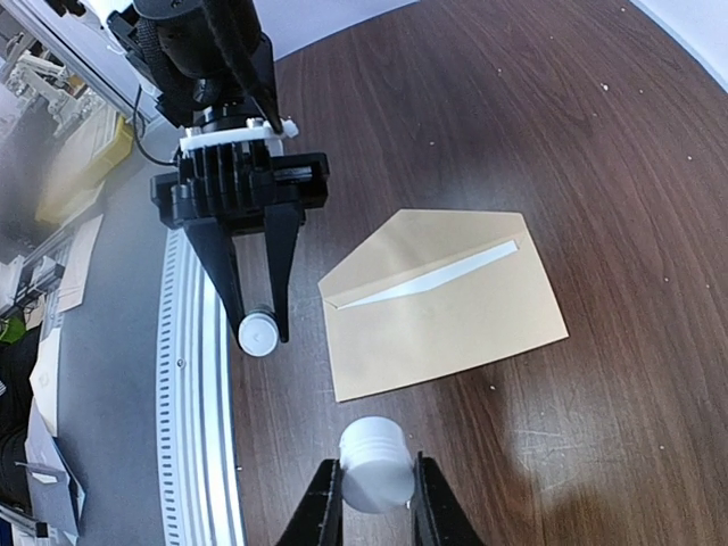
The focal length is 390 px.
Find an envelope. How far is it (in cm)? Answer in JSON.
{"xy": [444, 295], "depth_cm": 35.5}
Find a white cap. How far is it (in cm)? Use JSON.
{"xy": [256, 332], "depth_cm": 17.5}
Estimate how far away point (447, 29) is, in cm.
52.0
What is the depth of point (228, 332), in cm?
43.1
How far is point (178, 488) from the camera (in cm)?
36.9
